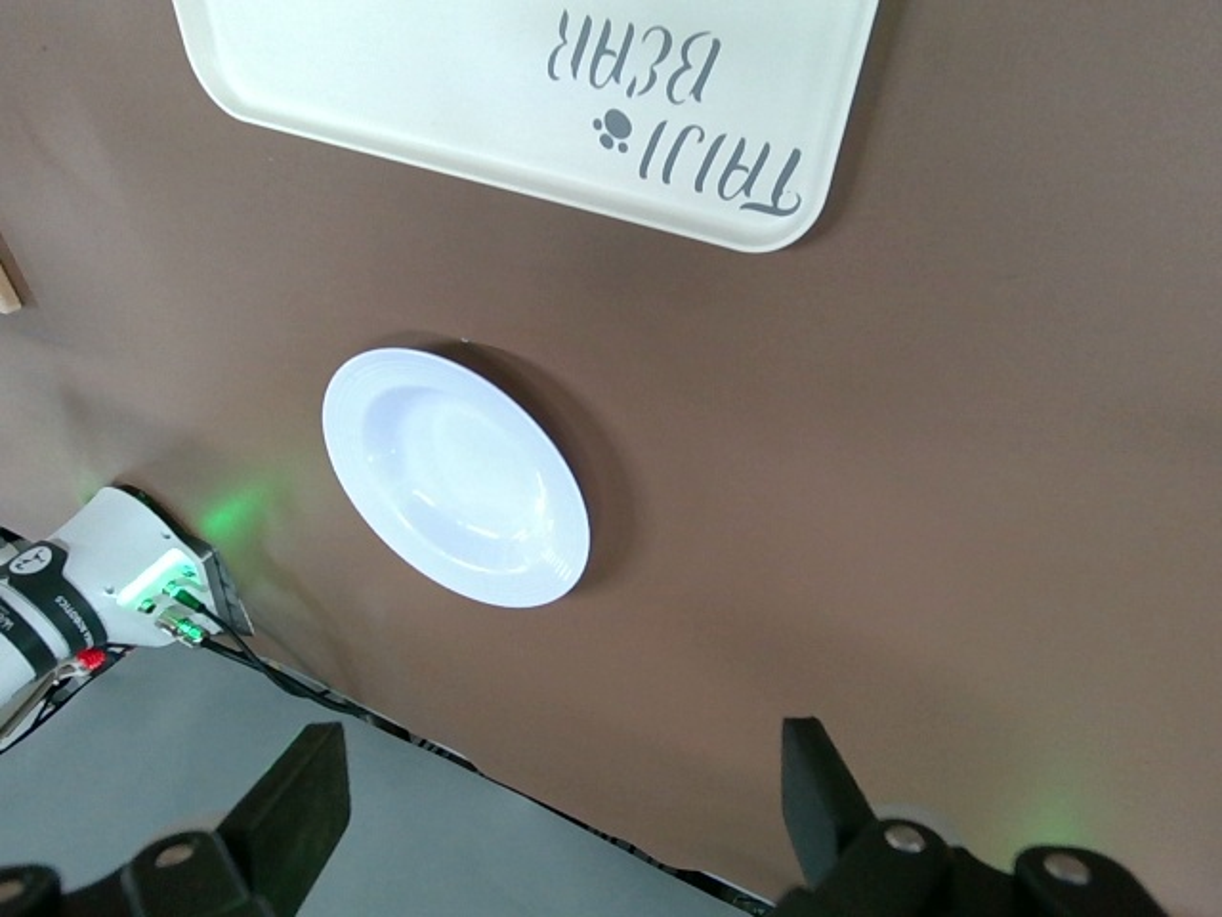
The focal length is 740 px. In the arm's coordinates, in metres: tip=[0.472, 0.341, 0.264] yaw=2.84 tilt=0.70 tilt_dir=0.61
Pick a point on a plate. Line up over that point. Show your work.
Plate: pixel (451, 472)
Where the gripper would land: (840, 285)
Gap right in the picture: about -0.251 m
Gap up in the picture: about -0.191 m
Picture right, in the arm's axes = (cos(yaw), sin(yaw)) = (cos(2.84), sin(2.84)) = (-0.955, 0.297)
Picture up, in the arm's axes = (-sin(yaw), cos(yaw)) = (-0.297, -0.955)
Move = gap right * picture right + gap up * picture up = -0.251 * (-0.955, 0.297) + (-0.191) * (-0.297, -0.955) = (0.296, 0.108) m
Target = tip + move = (0.472, 0.341) + (0.296, 0.108) = (0.768, 0.449) m
Distance to move = sqrt(0.296^2 + 0.108^2) = 0.315 m
Lined up already (within 0.02 m)? 0.315 >= 0.02, so no
